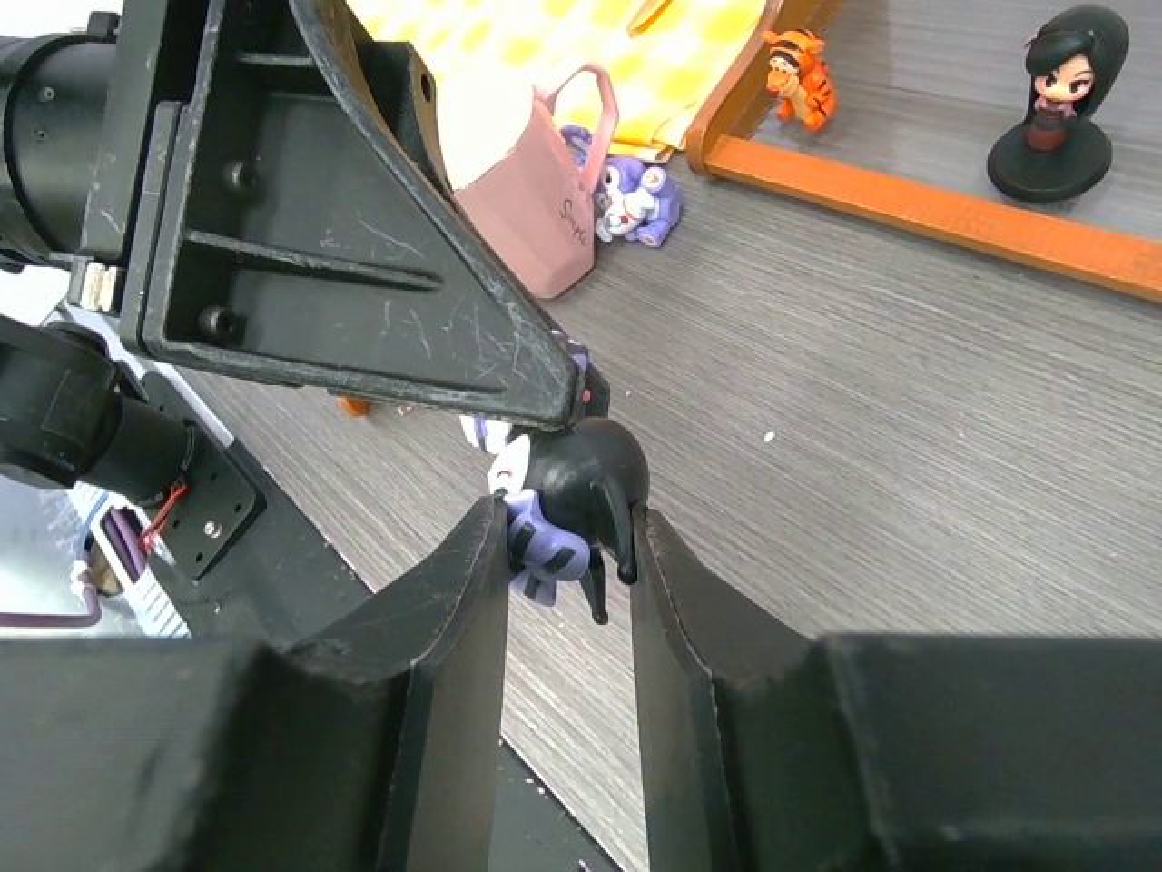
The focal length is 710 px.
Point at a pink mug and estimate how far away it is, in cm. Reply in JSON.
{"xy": [521, 189], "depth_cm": 33.9}
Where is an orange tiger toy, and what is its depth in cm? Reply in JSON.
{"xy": [796, 80], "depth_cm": 34.4}
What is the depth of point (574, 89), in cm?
47.6
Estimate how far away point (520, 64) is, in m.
0.511
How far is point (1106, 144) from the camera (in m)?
0.297
